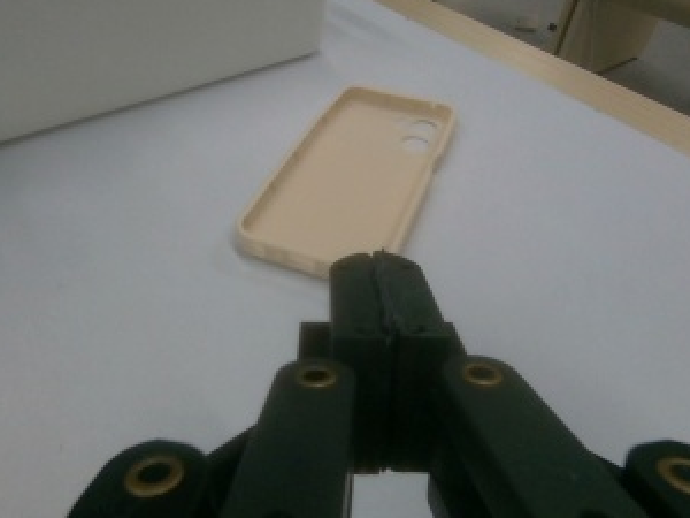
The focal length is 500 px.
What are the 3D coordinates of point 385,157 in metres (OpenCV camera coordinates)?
(0.024, -0.062, 0.306)

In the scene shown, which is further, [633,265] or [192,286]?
[633,265]

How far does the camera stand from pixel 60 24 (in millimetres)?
269

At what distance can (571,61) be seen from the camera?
67.52 inches

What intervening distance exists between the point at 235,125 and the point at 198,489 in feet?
0.96

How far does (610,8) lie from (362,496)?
1924 mm

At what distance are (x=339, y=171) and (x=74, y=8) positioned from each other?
6.75 inches

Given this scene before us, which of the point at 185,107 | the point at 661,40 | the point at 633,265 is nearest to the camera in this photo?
the point at 633,265

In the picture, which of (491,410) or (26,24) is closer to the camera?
(491,410)

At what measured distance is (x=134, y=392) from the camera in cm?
19.0

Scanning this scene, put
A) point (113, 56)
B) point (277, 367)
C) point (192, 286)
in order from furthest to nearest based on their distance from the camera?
point (113, 56), point (192, 286), point (277, 367)

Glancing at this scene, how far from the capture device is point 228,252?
0.24 metres

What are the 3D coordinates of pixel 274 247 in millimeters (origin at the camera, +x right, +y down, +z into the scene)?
(-34, -5, 237)

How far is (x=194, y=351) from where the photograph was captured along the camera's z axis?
0.20m

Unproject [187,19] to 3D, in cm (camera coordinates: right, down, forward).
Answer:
(-9.9, -15.1, 31.0)

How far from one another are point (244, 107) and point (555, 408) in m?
0.26

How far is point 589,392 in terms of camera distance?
0.663ft

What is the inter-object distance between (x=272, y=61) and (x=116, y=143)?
13.5 cm

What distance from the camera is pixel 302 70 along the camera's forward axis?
1.239 ft

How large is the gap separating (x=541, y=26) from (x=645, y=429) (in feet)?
7.59

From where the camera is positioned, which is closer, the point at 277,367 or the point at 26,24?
the point at 277,367

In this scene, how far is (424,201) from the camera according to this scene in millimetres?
280

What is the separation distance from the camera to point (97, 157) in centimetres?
29.0
